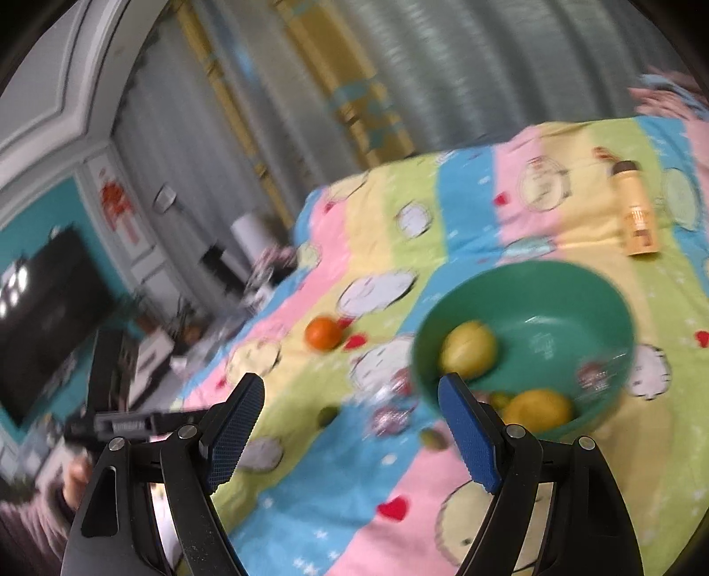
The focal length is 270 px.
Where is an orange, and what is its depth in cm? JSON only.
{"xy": [323, 335], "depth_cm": 42.7}
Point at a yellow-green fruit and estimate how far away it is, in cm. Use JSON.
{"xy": [469, 352], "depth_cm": 24.6}
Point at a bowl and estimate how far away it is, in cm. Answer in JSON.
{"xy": [555, 318], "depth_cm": 24.4}
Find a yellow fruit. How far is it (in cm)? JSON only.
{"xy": [540, 410], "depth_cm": 15.1}
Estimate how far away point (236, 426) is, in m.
0.083
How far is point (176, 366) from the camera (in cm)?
99.0
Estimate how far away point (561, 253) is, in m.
0.356
